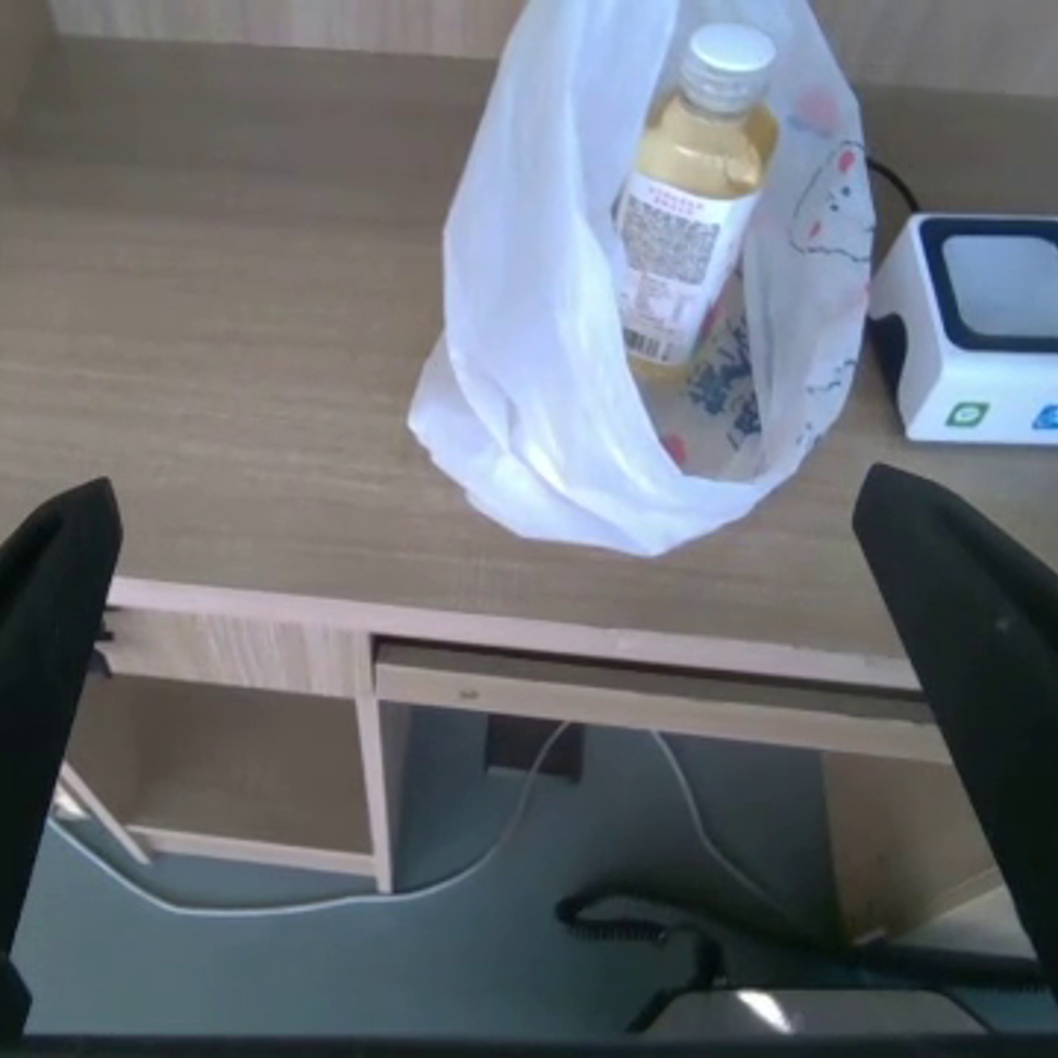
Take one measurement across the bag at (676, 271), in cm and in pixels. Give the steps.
Actual size ~ 20.9 cm
Edge pixels: (448, 227), (861, 307)
Apparent size = sqrt((861 - 448)**2 + (307 - 227)**2) = 421 px
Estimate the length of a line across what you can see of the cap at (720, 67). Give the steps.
Actual size ~ 3.5 cm
Edge pixels: (683, 67), (771, 67)
Apparent size = 771 - 683 = 88 px
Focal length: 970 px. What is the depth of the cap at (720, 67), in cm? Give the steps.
Depth = focal length * actual size / apparent size = 970 * 3.5 / 88 = 38.6 cm
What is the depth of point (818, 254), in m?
0.504
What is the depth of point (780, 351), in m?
0.494
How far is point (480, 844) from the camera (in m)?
1.078
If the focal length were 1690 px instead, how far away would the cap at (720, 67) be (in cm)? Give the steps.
Depth = focal length * actual size / apparent size = 1690 * 3.5 / 88 = 67.2 cm
